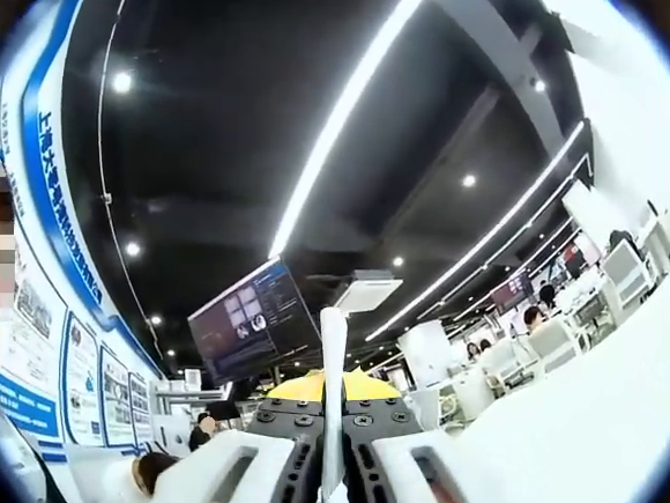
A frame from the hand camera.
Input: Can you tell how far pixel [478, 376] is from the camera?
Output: The distance between the lens and pixel [478, 376] is 2.71 m.
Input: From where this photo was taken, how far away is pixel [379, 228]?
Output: The range from the camera to pixel [379, 228] is 3.14 m.
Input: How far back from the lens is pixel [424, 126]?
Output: The z-distance from the camera to pixel [424, 126] is 2.17 m.
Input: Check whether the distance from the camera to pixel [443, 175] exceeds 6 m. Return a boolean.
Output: false
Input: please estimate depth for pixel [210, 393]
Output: The scene depth at pixel [210, 393] is 3.58 m.
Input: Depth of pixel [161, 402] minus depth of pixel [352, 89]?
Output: Compared with pixel [352, 89], pixel [161, 402] is farther from the lens by 1.86 m.
